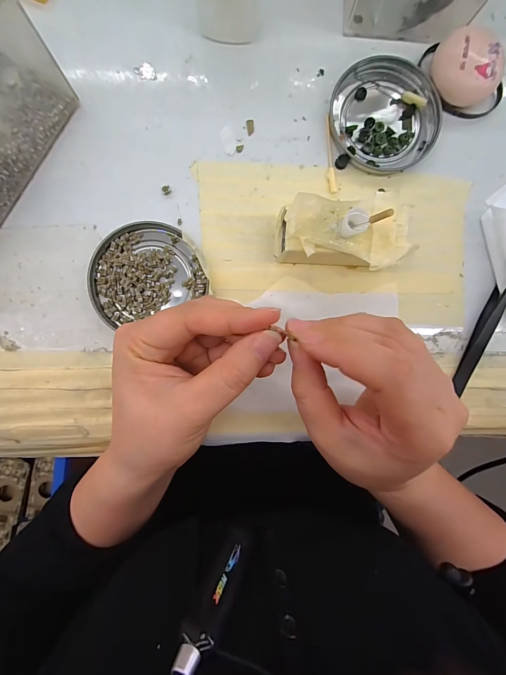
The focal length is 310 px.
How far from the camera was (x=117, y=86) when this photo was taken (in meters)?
0.221

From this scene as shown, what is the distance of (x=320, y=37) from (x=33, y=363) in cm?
31.2

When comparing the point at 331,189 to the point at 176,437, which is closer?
the point at 176,437

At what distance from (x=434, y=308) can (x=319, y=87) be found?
18.2cm

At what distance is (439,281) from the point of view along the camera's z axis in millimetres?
235

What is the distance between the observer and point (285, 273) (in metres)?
0.228

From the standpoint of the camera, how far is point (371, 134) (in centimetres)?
22.8

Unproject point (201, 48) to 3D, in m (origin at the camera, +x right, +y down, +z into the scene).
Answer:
(-0.037, -0.207, 0.224)

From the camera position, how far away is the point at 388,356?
4.97 inches

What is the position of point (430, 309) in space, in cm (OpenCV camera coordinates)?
(13.2, -2.1, 23.4)

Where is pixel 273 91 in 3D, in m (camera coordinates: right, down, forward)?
(0.014, -0.177, 0.227)

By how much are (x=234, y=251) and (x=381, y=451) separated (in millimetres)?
159

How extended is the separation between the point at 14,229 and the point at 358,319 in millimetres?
239

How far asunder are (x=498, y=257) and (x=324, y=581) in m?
0.250

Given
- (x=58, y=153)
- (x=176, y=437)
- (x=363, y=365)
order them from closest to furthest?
(x=363, y=365) < (x=176, y=437) < (x=58, y=153)

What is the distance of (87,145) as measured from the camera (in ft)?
0.728

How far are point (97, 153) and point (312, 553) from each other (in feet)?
1.027

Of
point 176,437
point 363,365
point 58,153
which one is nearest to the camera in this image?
point 363,365

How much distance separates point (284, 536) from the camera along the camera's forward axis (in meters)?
0.215

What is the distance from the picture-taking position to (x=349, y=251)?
198 millimetres

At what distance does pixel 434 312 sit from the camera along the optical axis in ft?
0.765

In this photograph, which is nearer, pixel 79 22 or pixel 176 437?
pixel 176 437

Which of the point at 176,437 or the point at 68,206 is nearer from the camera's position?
the point at 176,437
